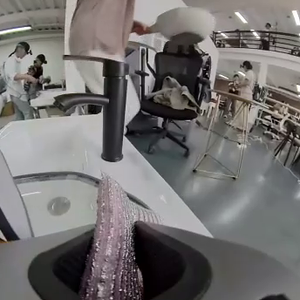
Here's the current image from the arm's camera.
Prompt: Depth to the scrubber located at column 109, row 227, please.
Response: 7.1 centimetres

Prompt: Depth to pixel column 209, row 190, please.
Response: 95.1 centimetres

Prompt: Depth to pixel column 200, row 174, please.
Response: 109.7 centimetres

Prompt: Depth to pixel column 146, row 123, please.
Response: 164.9 centimetres

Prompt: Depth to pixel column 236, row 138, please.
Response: 208.3 centimetres

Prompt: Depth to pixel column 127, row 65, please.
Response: 18.4 centimetres

